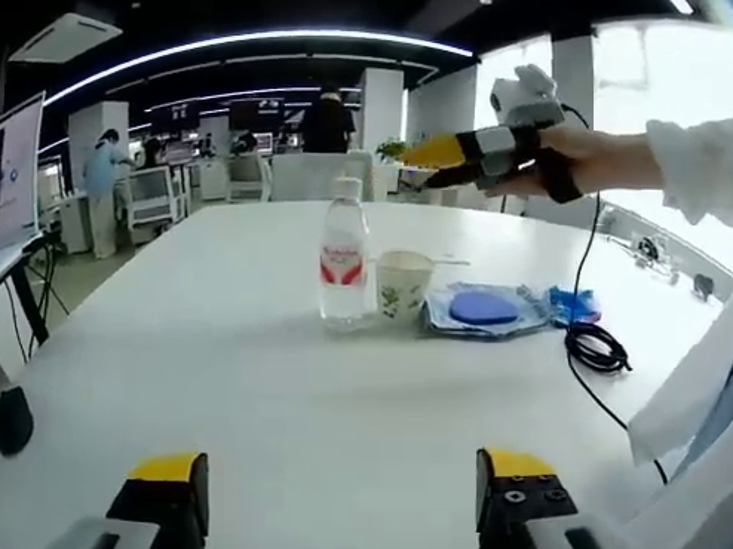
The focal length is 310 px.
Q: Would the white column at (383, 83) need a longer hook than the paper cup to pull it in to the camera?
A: Yes
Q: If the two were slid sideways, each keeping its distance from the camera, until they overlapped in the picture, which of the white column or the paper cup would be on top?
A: The paper cup
